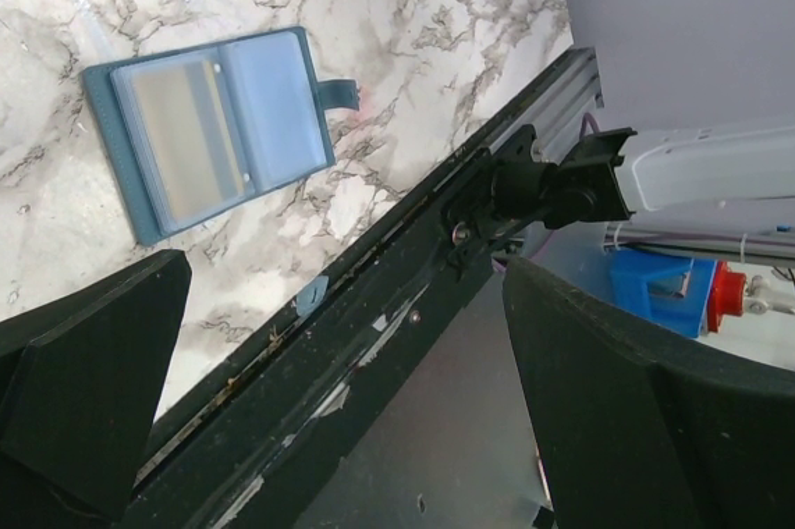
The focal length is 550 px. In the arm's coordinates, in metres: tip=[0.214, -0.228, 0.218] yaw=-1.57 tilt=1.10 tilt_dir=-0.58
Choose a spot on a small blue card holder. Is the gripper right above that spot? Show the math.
Small blue card holder: at (265, 70)
Going straight down, the gripper lands at: (72, 228)
Offset right in the picture ≈ 0.116 m
Offset up in the picture ≈ 0.099 m
Picture right, in the arm's axes = (cos(yaw), sin(yaw)) = (cos(-1.57), sin(-1.57)) = (0.001, -1.000)
Picture up, in the arm's axes = (-sin(yaw), cos(yaw)) = (1.000, 0.001)
Move = offset right × picture right + offset up × picture up = 0.116 × (0.001, -1.000) + 0.099 × (1.000, 0.001) = (0.099, -0.116) m
New position = tip + move = (0.214, -0.228) + (0.099, -0.116) = (0.313, -0.344) m
Length of the move = √(0.099² + (-0.116)²) = 0.153 m
Lined up (within 0.02 m)? 0.153 ≥ 0.02, so no
